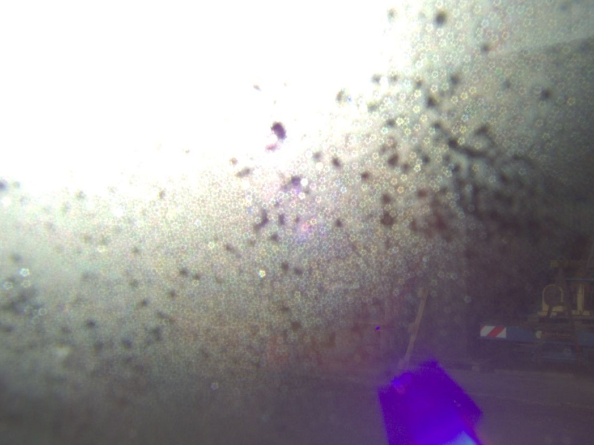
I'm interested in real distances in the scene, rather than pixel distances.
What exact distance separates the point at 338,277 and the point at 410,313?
1.34 meters

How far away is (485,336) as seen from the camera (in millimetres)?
7335

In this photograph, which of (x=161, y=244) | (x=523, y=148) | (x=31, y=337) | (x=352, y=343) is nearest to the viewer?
(x=352, y=343)

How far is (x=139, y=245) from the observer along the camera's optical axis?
1955 centimetres

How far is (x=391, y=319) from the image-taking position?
850 centimetres

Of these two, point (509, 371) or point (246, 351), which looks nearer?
point (509, 371)

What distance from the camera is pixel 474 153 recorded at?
50.6 ft

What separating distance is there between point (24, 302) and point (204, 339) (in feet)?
21.8

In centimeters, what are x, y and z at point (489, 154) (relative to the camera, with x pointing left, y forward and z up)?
(-534, 1519, 181)

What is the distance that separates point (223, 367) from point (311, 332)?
5.44 ft

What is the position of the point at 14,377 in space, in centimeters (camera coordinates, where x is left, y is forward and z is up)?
(385, 783, -206)

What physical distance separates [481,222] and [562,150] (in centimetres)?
766

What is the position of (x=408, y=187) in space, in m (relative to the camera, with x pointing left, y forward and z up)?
(-3.59, 17.65, 1.08)

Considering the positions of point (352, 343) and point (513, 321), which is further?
point (352, 343)

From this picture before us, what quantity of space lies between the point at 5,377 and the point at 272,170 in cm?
1243

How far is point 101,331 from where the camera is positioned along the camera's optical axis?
1129 cm

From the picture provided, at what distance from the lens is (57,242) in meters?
18.1

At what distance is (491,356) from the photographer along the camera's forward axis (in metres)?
8.07

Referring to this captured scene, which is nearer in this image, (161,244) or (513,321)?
(513,321)

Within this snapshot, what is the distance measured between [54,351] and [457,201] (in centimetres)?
749

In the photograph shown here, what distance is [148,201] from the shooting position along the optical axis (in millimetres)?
26351

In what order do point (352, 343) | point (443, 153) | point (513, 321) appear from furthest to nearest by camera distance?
point (443, 153) > point (352, 343) > point (513, 321)

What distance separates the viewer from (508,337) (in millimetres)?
7203
